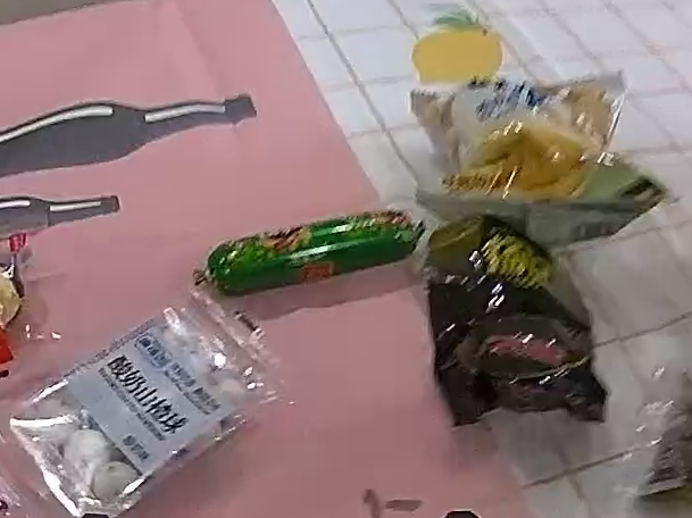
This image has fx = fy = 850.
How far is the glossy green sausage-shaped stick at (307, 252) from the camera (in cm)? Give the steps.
Physical size ≈ 9.1 cm
Endpoints: (200, 276), (421, 227)
Apparent size = sqrt((421 - 200)^2 + (276 - 227)^2) = 226 px
Distance = focal length * physical size / apparent size = 850 * 9.1 / 226 = 34.2 cm
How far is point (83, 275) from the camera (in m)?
0.344
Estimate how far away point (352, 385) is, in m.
0.315
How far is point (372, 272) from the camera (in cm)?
34.7
